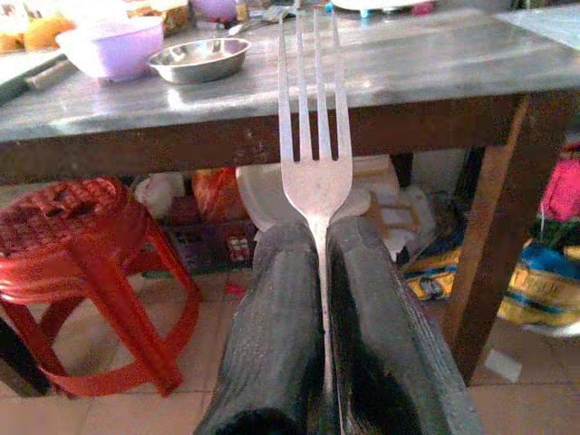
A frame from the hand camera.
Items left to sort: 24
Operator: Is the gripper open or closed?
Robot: The gripper is closed on the handle of a utensil.
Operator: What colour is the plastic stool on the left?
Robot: Red
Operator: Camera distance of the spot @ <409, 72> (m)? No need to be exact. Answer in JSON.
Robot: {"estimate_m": 0.42}
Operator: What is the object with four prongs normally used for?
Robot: It is used for picking up and eating food.
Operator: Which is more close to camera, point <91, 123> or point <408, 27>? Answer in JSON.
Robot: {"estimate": "point <91, 123>"}
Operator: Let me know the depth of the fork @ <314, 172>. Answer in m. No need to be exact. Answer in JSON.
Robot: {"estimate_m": 0.12}
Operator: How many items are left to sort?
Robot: 24 items
